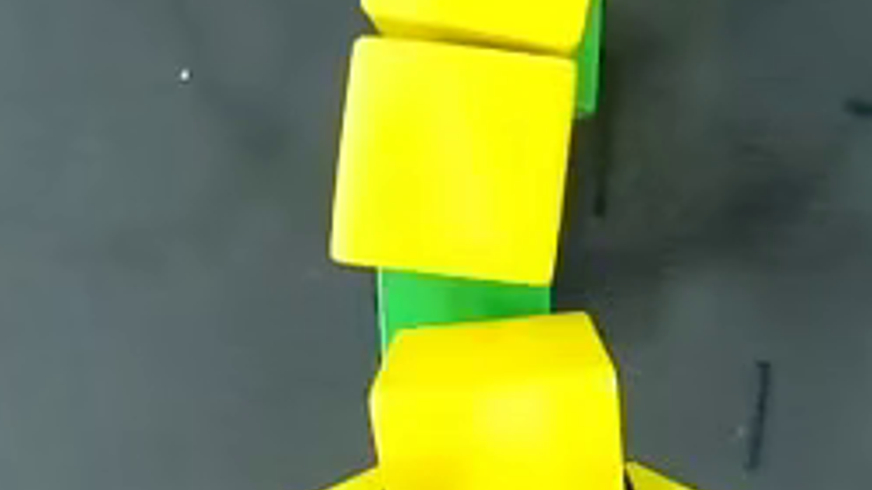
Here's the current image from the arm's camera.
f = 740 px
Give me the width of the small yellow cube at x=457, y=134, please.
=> 1.2 inches
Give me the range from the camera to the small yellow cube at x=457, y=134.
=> 3.7 inches
